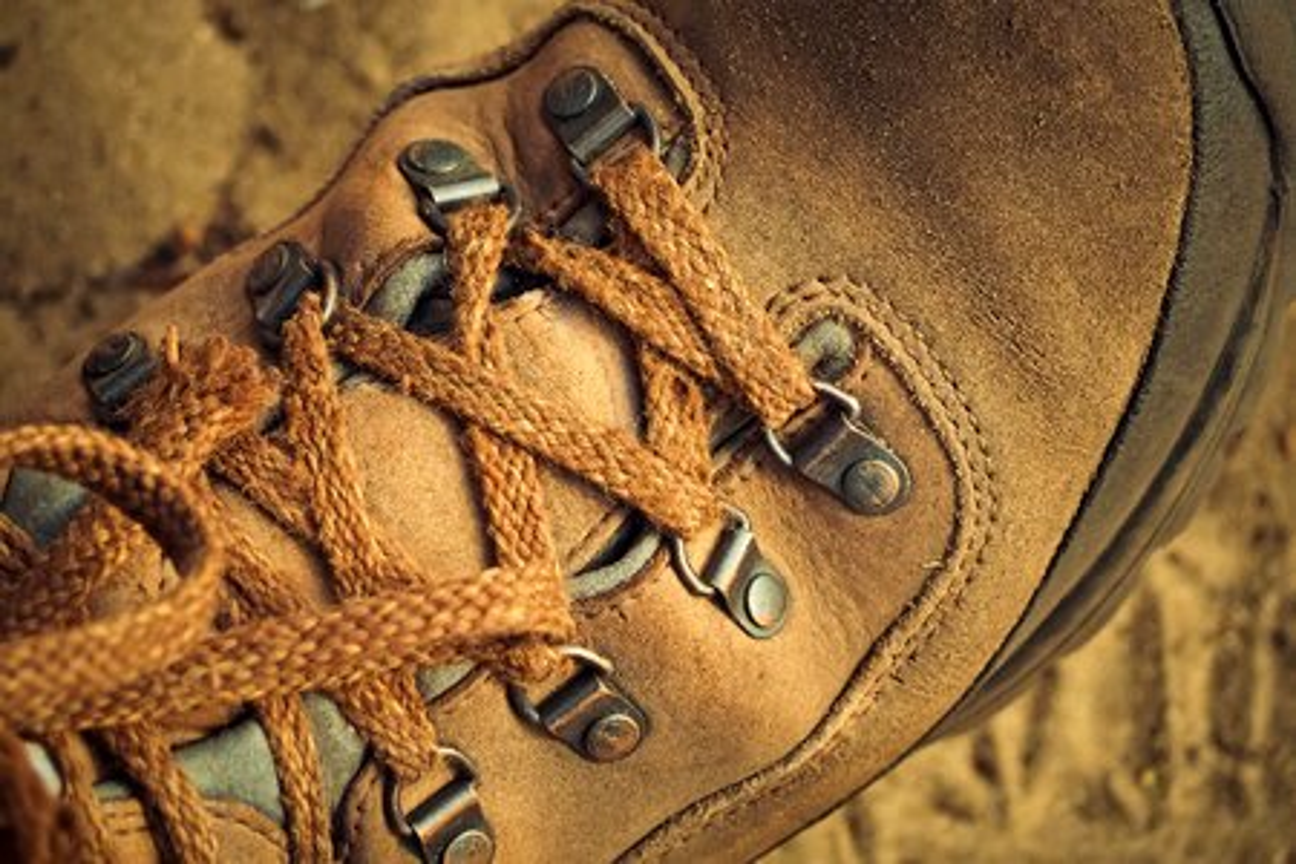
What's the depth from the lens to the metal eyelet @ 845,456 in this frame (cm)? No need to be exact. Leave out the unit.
32
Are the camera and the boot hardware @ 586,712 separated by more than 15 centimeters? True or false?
True
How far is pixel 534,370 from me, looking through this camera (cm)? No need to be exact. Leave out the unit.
32
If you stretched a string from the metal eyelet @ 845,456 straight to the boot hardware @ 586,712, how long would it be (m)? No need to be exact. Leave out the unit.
0.05
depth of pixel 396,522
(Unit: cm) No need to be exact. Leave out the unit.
31
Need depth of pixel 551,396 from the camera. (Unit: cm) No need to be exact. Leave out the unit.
32
